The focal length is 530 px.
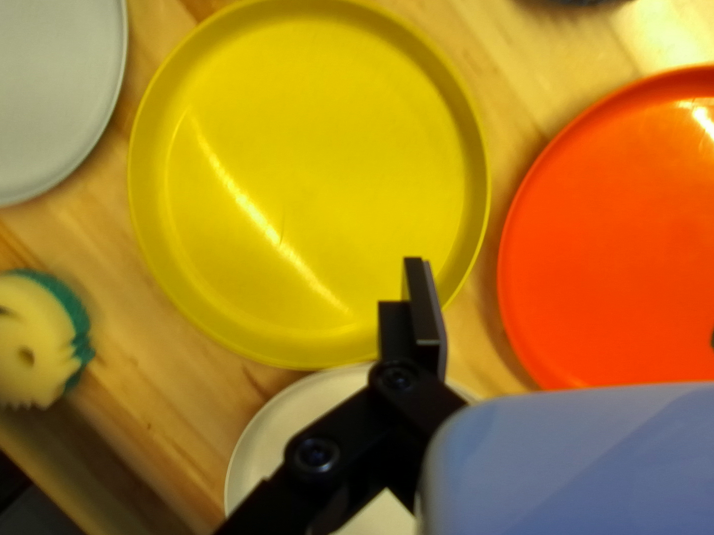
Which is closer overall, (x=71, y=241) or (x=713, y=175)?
(x=713, y=175)

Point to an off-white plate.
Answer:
[277,440]

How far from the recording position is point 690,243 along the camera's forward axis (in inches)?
14.61

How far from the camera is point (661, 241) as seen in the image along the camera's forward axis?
0.37 m

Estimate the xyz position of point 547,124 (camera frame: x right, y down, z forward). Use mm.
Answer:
(130, -98, 363)

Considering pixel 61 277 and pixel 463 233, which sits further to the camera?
pixel 61 277

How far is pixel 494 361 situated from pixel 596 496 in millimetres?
353

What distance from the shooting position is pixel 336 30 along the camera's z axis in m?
0.36

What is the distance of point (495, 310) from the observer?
0.40 metres

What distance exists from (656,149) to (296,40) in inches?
10.00

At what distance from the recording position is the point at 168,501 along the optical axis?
17.91 inches

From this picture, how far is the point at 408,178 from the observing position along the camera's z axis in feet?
1.23

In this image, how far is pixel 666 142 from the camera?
35.7 centimetres

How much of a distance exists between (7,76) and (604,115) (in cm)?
41.7

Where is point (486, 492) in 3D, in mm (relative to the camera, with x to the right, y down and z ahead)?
(16, 28, 65)

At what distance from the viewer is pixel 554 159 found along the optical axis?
364 mm

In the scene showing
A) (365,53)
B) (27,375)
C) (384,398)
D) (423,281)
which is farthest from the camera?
(27,375)

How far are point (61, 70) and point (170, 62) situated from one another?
9.1cm
